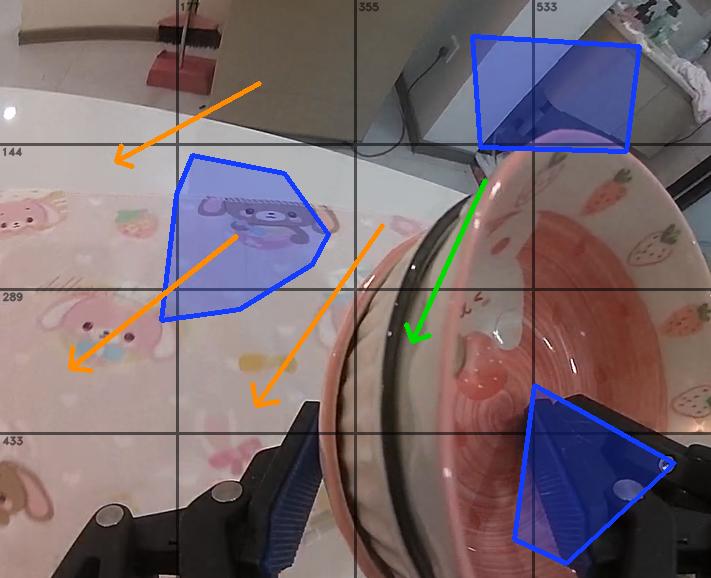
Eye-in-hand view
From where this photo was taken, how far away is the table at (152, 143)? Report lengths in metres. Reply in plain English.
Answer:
Its depth is about 0.278 meters.
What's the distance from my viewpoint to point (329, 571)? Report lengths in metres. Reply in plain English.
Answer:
Around 0.179 meters.
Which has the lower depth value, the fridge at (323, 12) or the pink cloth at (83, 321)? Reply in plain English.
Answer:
Going with the pink cloth.
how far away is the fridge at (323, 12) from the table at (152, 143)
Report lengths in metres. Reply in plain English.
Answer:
It comes to 0.844 meters.
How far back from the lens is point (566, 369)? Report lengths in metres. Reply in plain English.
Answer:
The depth is 0.131 meters.
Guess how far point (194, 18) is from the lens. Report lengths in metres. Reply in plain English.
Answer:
Roughly 1.063 meters from the viewpoint.
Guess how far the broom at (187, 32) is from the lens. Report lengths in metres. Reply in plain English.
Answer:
I'd estimate 1.101 meters.
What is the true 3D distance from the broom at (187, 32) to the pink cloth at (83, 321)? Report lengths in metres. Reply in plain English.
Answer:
Roughly 1.285 meters.
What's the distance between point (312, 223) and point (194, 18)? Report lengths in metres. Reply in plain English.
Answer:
1.215 meters or so.
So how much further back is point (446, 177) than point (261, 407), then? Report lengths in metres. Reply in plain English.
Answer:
Estimated 1.293 meters.
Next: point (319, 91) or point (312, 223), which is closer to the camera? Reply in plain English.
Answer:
Point (312, 223) is the nearer one.
